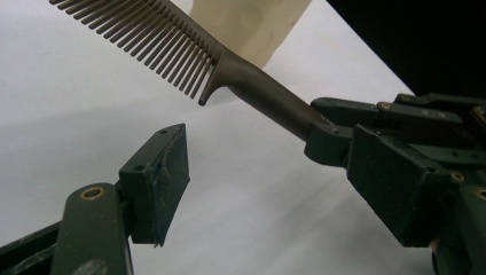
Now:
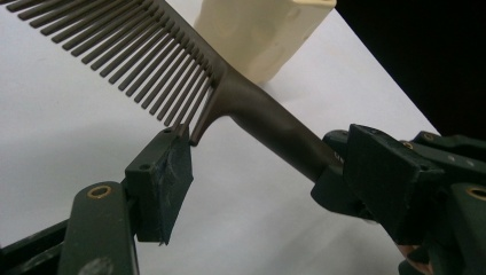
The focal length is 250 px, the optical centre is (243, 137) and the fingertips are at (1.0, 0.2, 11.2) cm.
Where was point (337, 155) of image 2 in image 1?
[323, 116]
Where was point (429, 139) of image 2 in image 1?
[405, 99]
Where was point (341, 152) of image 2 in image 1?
[327, 115]
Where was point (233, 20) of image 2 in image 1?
[223, 8]
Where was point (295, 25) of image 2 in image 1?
[281, 9]
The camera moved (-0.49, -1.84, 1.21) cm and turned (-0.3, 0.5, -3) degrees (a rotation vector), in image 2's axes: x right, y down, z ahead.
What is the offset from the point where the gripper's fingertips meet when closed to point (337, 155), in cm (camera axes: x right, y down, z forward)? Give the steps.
Same point in image 1: (323, 116)
Lens distortion: small
With the camera's turn undone = (323, 116) rotated by (0.3, -0.5, 3) degrees = (322, 119)
Shift in y = 119 - 155 = -36 px
Pixels from centre = 119 - 137 = -18 px
Depth = (focal length · move down - pixels from centre · move ahead) / shift = (250 · (-1.84) - (-18) · 1.21) / (-36) = (-460 - (-21.78)) / (-36) = -438.22 / (-36) = 12.2 cm
Right of the camera = (x - centre x) · depth / focal length = (337 - 243) · 12.2 / 250 = 4.6 cm
Down from the camera = (y - centre y) · depth / focal length = (155 - 137) · 12.2 / 250 = 0.9 cm
Offset = (right, down, depth) - fingertips = (4.6, 0.9, 12.2) - (1.0, 0.2, 11.2) = (3.6, 0.7, 1.0) cm
If I closed now, would that point be between the fingertips? maybe
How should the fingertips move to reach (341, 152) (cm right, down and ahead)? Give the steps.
Same point in image 1: (327, 115)
Lens distortion: small
With the camera's turn undone = (327, 115) rotated by (0.3, -0.5, 3) degrees = (326, 118)
Shift in y = 118 - 152 = -34 px
Pixels from centre = 118 - 137 = -19 px
Depth = (focal length · move down - pixels from centre · move ahead) / shift = (250 · (-1.84) - (-19) · 1.21) / (-34) = (-460 - (-22.99)) / (-34) = -437.01 / (-34) = 12.9 cm
Right of the camera = (x - centre x) · depth / focal length = (341 - 243) · 12.9 / 250 = 5.1 cm
Down from the camera = (y - centre y) · depth / focal length = (152 - 137) · 12.9 / 250 = 0.8 cm
Offset = (right, down, depth) - fingertips = (5.1, 0.8, 12.9) - (1.0, 0.2, 11.2) = (4.1, 0.6, 1.7) cm
If I closed now, would that point be between the fingertips? maybe
